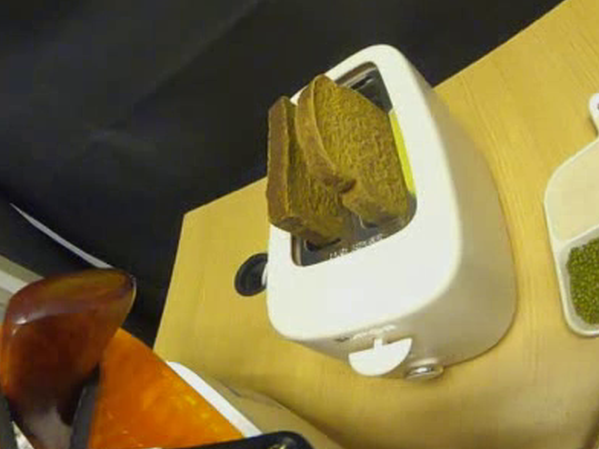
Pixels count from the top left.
The distance separating the white toaster at column 399, row 260 and the spot at pixel column 106, row 315 is roughly 0.195 meters.
The white toaster at column 399, row 260 appears at a camera distance of 0.265 meters.
Checking the spot at pixel column 106, row 315 against the spot at pixel column 19, row 26, the one with less depth is the spot at pixel column 106, row 315.
